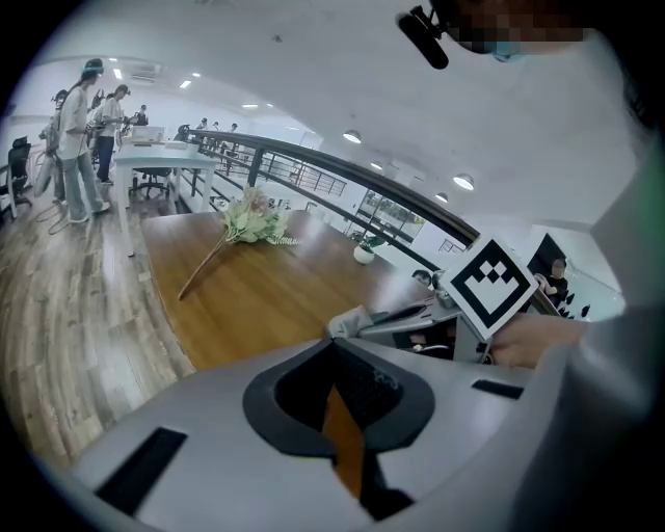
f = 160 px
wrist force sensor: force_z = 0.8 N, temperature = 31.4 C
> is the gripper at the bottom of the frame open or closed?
The dark jaws look open, with a gap between them.
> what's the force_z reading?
0.8 N
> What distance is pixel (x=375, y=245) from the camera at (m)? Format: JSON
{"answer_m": 0.433}
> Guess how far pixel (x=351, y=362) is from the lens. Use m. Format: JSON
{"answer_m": 0.081}
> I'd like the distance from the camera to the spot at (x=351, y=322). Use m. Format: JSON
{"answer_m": 0.201}
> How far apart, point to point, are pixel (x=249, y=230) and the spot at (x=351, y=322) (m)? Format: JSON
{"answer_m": 0.245}
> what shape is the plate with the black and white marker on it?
It's a flat square, seen tilted so it looks like a diamond.
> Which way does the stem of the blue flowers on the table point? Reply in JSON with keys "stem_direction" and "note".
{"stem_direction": "toward the lower left of the image", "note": "the flowers are not blue, they are pale cream/green with some pink"}
